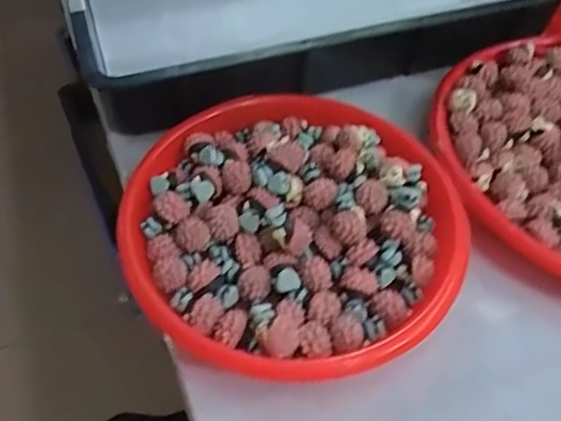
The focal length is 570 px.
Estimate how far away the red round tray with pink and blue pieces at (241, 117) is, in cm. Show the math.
Edges: (116, 239), (471, 239)
Actual span ~ 21.3 cm
Apparent span = 471 - 116 = 355 px
Depth = focal length * actual span / apparent span = 570 * 21.3 / 355 = 34.2 cm
